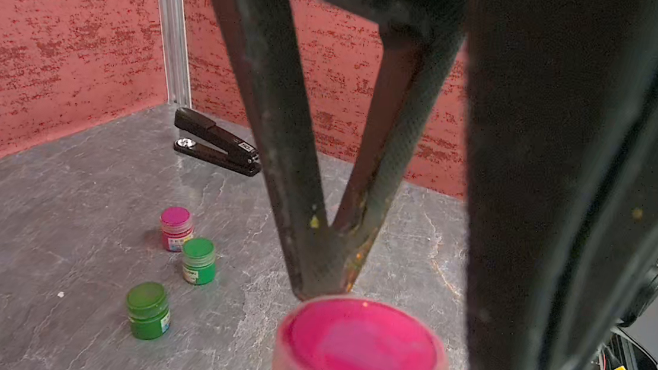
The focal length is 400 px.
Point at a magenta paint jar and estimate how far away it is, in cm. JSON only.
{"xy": [360, 360], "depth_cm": 6.9}
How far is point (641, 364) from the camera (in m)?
0.424
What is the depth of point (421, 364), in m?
0.069
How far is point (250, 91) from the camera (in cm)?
6.9
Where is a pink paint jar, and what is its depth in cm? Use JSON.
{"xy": [173, 219], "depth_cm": 44.7}
